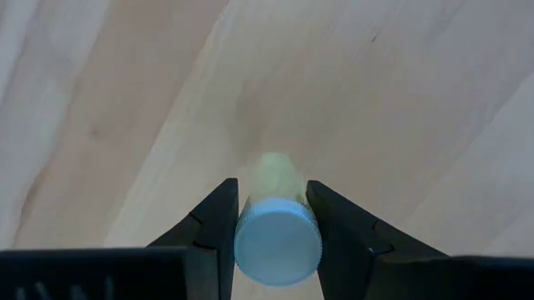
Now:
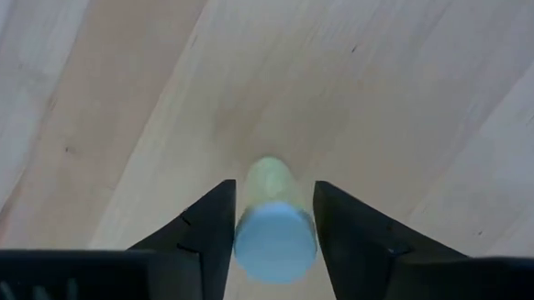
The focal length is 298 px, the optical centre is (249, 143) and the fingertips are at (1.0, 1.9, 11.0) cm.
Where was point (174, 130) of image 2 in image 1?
[194, 120]
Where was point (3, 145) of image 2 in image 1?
[32, 127]
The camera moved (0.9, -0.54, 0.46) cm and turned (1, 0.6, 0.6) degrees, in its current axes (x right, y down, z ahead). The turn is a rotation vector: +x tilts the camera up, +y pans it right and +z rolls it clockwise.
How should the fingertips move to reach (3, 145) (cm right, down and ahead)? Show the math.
Same point in image 1: (32, 127)
Lens distortion: small
Corrected for the turn = (32, 127) rotated by (-1, -0.6, -0.6) degrees = (27, 134)
Parallax in x = 27 - 3 = 24 px
Pixels from centre = 27 - 249 = -222 px
Depth = (focal length * move right - pixels from centre * move ahead) / parallax = (298 * 0.9 - (-222) * 0.46) / 24 = (268.2 - (-102.12)) / 24 = 370.32 / 24 = 15.4 cm
Right of the camera ≈ -12.9 cm
Down from the camera ≈ 0.1 cm
From the fingertips = (right, down, depth) - fingertips = (-12.9, 0.1, 15.4) - (1.0, 1.9, 11.0) = (-13.9, -1.8, 4.4) cm
Is that point where the fingertips would close? no
